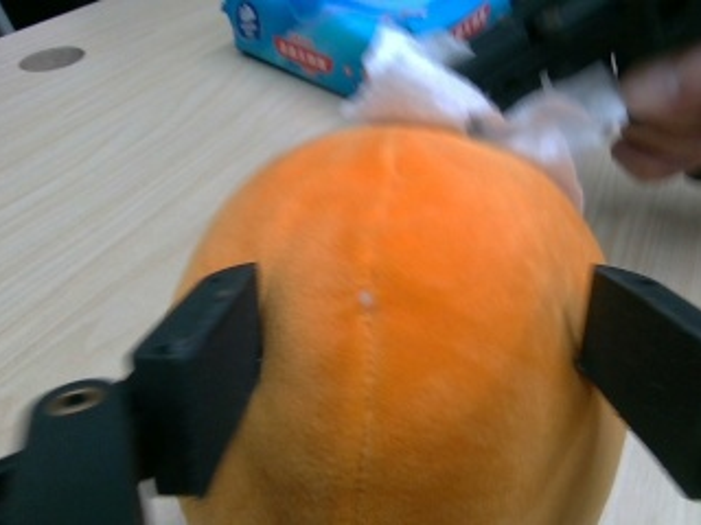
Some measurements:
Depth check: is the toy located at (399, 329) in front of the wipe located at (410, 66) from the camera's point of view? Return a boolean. true
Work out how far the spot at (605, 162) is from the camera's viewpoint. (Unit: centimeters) 27.2 centimeters
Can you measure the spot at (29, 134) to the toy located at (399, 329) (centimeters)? 33.5 centimeters
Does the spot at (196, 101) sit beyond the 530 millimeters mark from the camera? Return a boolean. false
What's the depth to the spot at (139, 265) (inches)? 9.3 inches
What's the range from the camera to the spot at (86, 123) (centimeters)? 33.3 centimeters
